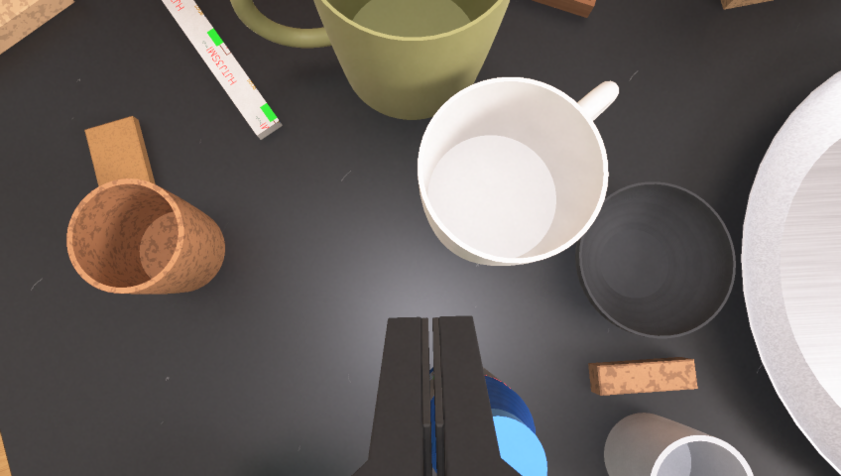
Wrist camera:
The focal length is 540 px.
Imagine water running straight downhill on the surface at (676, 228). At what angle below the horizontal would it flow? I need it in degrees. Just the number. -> 40
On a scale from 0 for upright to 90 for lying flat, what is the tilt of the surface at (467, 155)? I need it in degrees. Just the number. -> 90
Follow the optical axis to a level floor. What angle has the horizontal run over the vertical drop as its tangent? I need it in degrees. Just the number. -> 8
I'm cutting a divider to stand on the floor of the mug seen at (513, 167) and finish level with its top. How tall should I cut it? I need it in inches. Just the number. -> 2.5
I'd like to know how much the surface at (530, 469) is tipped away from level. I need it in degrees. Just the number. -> 0
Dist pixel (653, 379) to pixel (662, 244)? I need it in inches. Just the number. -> 3.0
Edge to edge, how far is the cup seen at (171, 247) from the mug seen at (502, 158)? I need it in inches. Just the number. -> 4.3
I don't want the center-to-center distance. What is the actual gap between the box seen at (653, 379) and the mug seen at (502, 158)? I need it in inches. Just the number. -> 2.6
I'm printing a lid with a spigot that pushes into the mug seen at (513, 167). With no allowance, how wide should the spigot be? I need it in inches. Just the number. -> 3.2
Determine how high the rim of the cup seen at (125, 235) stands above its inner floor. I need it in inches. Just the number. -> 2.2
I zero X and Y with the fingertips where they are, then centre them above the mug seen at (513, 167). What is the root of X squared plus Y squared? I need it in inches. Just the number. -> 3.3
